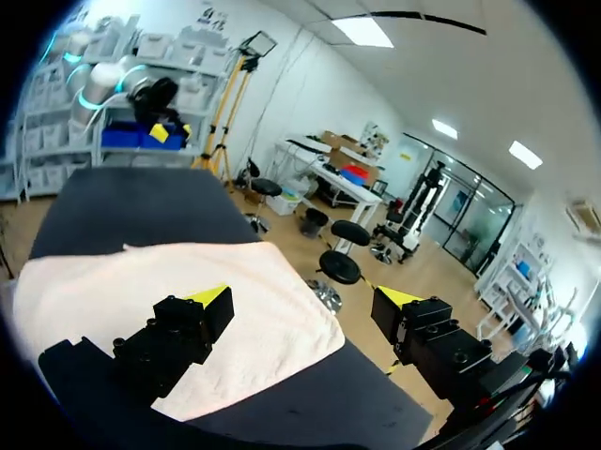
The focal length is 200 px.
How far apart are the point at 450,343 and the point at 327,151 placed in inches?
92.13

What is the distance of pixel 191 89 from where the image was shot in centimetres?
126.0

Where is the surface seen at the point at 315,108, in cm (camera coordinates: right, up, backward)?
(15.0, 162.3, -244.5)

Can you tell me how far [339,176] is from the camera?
200.7cm

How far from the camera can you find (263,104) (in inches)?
79.27

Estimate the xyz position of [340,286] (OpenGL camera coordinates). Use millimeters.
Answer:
(312, -560, -1683)

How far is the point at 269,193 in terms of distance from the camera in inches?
65.87

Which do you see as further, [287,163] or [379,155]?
[379,155]

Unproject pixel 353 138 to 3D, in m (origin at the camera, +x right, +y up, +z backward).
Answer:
(0.839, 1.488, -3.153)

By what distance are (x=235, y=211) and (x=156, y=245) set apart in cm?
30.5

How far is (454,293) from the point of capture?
238.8 centimetres

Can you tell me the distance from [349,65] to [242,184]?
240.6cm

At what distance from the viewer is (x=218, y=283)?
35.7 cm

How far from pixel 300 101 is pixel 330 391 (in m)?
2.757

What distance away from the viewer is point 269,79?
1.834m

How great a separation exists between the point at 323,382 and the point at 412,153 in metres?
4.749

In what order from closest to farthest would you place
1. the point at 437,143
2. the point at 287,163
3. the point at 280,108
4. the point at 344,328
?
the point at 344,328, the point at 280,108, the point at 287,163, the point at 437,143

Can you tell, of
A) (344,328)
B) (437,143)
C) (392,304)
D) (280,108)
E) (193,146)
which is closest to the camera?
(392,304)

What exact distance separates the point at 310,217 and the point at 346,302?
36.74 inches

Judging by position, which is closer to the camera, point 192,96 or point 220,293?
point 220,293

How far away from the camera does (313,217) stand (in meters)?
2.066

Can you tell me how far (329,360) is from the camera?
0.996 feet
